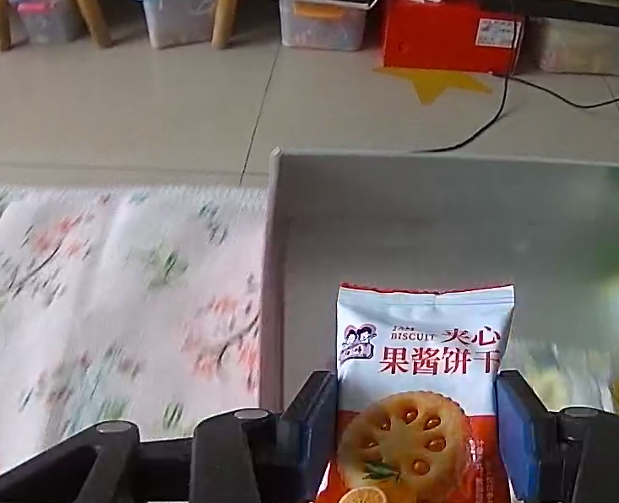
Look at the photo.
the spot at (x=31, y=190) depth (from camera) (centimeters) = 34
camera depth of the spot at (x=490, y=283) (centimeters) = 29
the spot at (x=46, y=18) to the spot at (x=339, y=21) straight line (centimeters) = 54
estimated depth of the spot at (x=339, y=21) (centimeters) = 100
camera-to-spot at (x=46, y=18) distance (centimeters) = 104
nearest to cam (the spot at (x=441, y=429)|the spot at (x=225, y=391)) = spot at (x=441, y=429)
